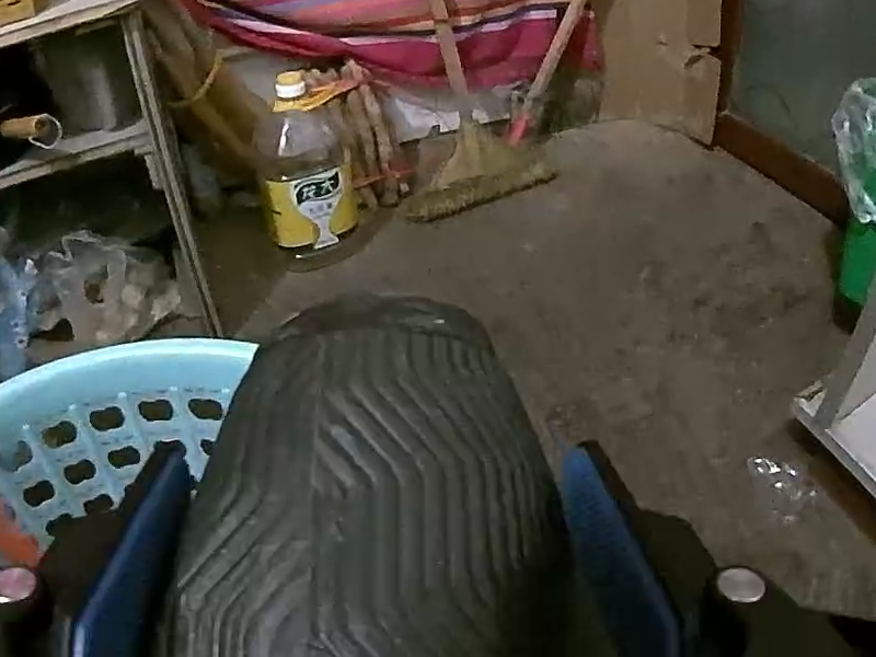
true length of the oil bottle seen at (306, 183) ... 31.2 cm
estimated width of the oil bottle seen at (306, 183) ... 14.3 cm
